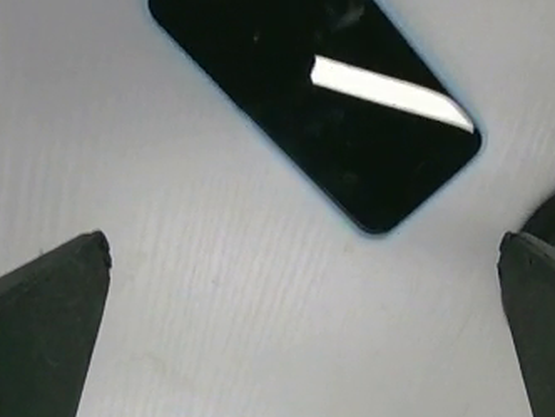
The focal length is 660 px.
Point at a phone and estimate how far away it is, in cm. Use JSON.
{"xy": [259, 0], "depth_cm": 25.9}
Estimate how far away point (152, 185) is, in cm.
27.9
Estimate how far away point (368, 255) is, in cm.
30.9
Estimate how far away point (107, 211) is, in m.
0.279
